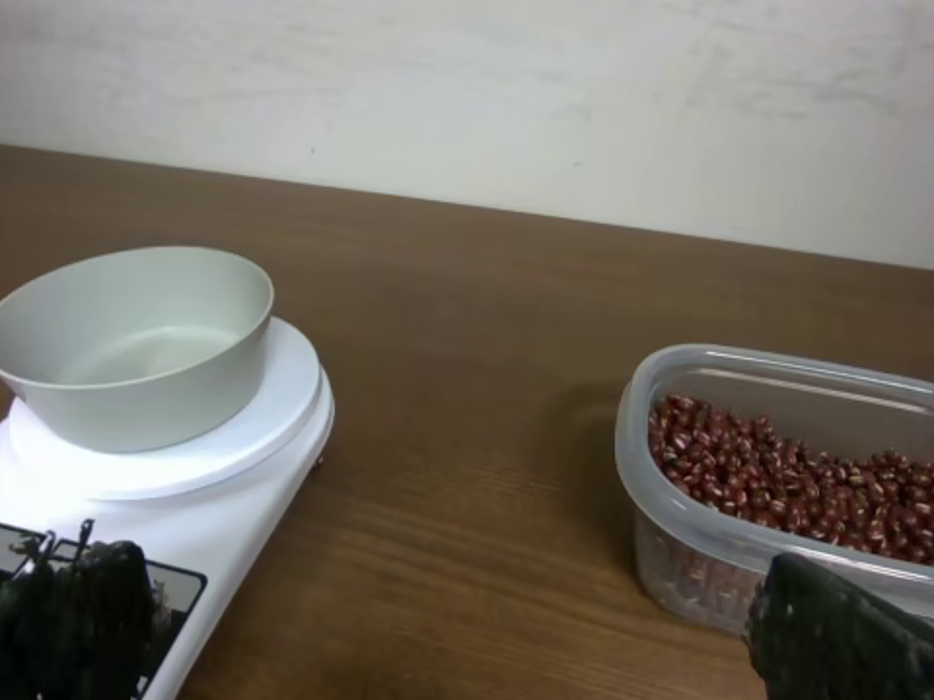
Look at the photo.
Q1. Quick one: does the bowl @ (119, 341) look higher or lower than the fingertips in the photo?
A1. Higher

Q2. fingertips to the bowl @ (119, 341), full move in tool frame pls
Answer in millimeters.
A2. 180 mm to the left, 62 mm down, 227 mm forward

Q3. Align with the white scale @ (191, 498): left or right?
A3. Left

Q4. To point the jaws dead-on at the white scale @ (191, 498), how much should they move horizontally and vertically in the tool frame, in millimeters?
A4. 117 mm to the left, 101 mm down

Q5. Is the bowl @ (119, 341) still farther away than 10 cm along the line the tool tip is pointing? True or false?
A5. True

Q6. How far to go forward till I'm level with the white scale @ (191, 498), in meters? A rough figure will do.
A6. 0.15 m

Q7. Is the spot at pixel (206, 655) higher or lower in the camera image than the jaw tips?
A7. Lower

